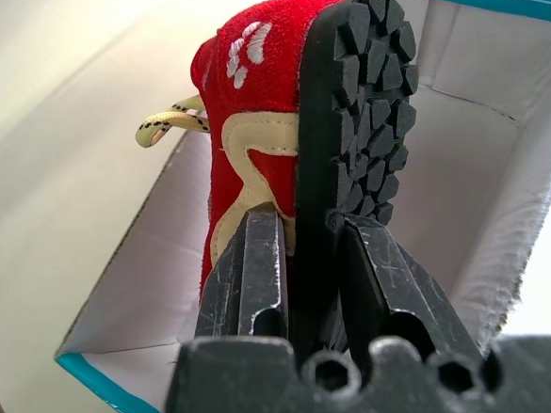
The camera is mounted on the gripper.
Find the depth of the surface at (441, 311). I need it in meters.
It's 0.063m away.
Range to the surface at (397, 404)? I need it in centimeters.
Looks like 4.7cm.
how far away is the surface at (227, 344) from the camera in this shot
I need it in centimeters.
5.1cm or so.
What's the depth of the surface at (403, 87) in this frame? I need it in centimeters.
Around 11.0cm.
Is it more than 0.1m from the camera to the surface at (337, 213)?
nope
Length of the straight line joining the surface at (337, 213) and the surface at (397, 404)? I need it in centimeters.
Roughly 4.6cm in a straight line.
